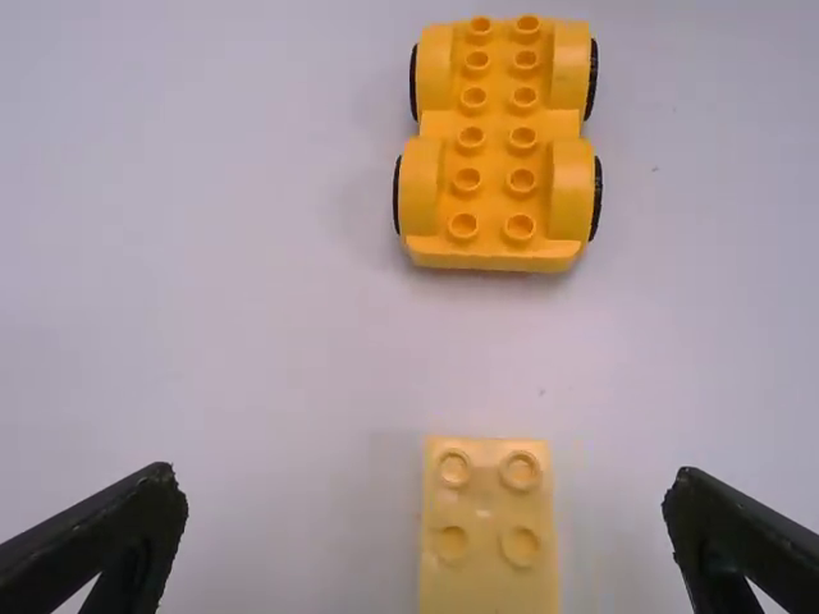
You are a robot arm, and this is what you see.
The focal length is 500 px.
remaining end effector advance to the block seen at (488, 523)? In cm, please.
1.4 cm

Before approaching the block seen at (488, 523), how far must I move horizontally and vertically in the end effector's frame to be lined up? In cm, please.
1.6 cm right, 2.5 cm down

